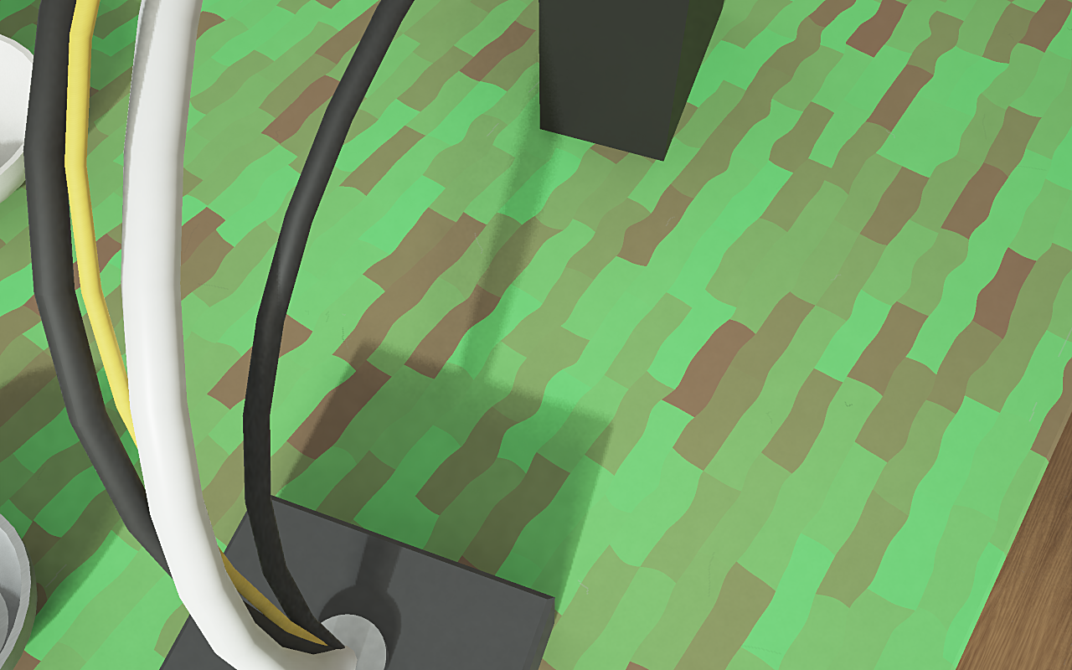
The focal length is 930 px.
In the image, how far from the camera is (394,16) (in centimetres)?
20.8

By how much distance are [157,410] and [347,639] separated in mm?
137

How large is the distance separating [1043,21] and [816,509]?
0.32 meters

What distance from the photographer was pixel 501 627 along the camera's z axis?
0.966 feet

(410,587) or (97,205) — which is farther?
(97,205)

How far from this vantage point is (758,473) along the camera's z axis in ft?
1.19

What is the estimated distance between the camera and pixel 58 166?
0.16 meters

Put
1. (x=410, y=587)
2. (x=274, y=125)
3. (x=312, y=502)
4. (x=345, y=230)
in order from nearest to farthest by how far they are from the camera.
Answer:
(x=410, y=587)
(x=312, y=502)
(x=345, y=230)
(x=274, y=125)

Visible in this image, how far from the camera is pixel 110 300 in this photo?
407 millimetres

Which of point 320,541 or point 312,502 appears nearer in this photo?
point 320,541

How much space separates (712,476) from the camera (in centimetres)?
36.1

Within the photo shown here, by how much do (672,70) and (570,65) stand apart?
47 mm

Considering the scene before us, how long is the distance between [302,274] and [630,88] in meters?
0.17

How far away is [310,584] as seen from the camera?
0.991 ft

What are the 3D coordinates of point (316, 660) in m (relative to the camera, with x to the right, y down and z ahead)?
(-0.061, 0.091, 0.257)

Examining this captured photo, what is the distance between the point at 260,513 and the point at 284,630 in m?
0.04

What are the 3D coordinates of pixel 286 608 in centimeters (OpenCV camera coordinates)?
(-6.9, 7.6, 25.7)

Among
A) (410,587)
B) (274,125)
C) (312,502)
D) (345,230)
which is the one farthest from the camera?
(274,125)

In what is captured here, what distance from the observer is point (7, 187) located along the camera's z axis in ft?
1.34

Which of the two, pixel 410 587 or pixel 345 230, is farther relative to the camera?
pixel 345 230

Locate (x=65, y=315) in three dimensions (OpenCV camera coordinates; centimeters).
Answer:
(-8.6, -0.4, 16.8)

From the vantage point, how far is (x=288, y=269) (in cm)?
21.2

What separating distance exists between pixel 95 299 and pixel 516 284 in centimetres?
25.2
